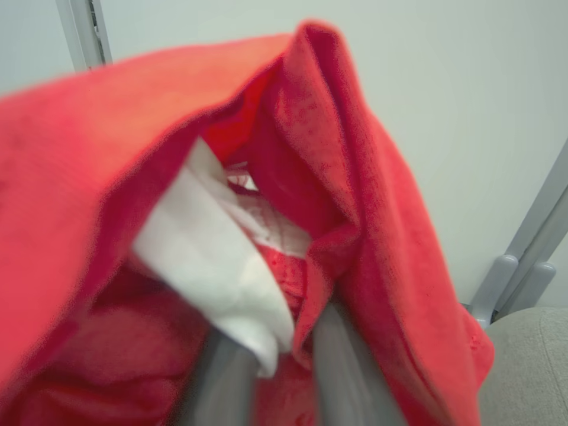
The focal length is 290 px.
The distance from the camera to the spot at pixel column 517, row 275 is sixty-one centimetres.
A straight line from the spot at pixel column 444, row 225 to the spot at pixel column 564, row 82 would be thirty centimetres long.
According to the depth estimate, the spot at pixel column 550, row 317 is thirty-five centimetres from the camera.
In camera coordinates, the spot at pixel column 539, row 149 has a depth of forty-nine centimetres.
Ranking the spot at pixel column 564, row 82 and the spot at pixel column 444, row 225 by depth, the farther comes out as the spot at pixel column 444, row 225.
